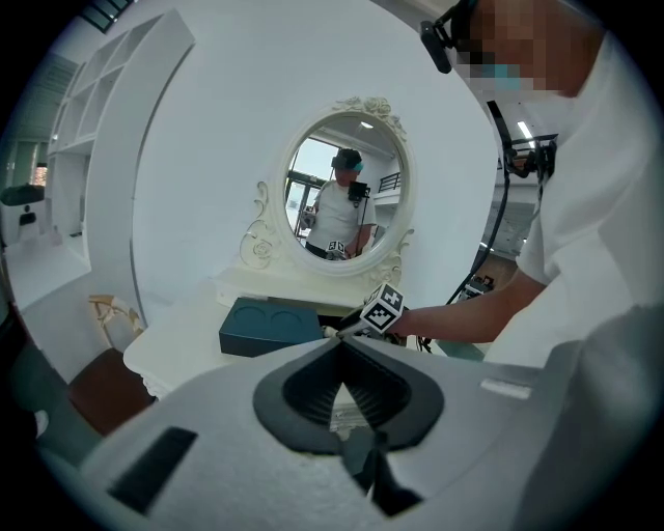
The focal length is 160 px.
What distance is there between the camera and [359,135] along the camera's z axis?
50.2 cm

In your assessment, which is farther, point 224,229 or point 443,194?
point 443,194

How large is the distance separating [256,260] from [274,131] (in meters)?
0.462

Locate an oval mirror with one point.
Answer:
(342, 188)

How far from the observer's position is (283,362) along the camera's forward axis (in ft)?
0.241

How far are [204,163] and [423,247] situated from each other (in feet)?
3.203

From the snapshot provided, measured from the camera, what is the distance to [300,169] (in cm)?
50.5

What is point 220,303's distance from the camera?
17.56 inches

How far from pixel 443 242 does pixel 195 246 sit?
111.4 centimetres

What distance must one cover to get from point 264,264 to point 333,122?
59.1cm

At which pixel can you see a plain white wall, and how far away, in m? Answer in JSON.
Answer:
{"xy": [209, 157], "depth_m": 0.408}

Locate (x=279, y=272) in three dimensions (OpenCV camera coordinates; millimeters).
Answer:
(-209, 29, 567)

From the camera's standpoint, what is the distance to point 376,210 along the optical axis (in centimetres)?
61.3

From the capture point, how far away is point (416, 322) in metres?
0.298

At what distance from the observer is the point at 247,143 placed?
0.416 m

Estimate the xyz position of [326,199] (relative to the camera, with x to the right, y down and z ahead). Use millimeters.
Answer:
(-35, -248, 568)

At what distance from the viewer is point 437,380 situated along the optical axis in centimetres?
5.2

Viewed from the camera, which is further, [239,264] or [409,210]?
[409,210]

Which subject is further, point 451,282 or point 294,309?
point 451,282
